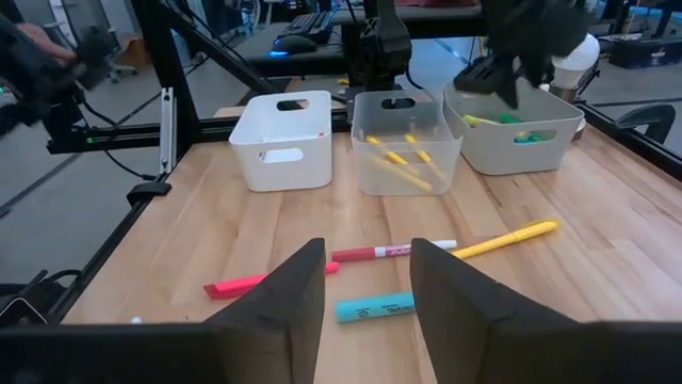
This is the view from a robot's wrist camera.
If a person looks straight into the lens, is the light blue marker seen at (363, 308) on their left side relative to the yellow marker seen at (536, 228)?
no
Suppose the robot wants the white bin seen at (498, 156) to leave its view as fast as possible. Should it rotate the camera left or right?
left
If a text caption were centered exactly between the light blue marker seen at (363, 308) and the yellow marker seen at (536, 228), on which side of the caption would the light blue marker seen at (363, 308) be: right or left?
left
